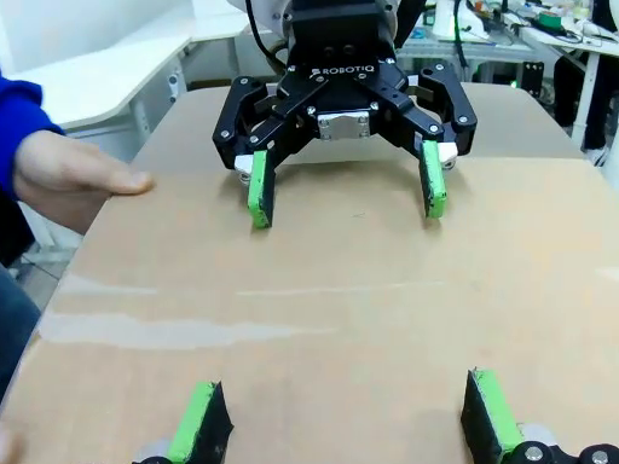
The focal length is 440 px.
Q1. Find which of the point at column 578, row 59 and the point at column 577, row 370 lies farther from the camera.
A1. the point at column 578, row 59

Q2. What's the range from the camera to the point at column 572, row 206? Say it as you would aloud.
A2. twenty-two centimetres

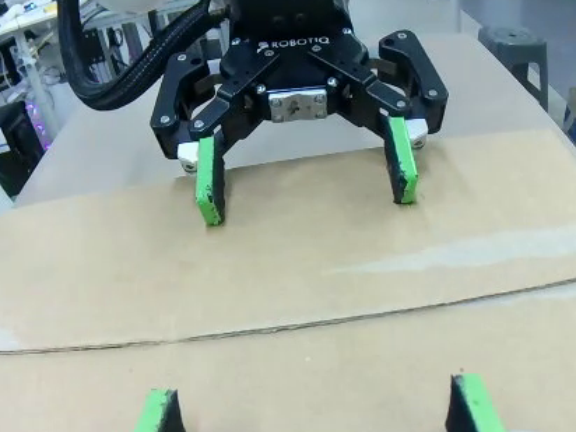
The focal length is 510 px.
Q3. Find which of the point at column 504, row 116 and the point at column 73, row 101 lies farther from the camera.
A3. the point at column 73, row 101

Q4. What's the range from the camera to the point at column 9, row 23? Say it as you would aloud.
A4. one hundred seventy-seven centimetres

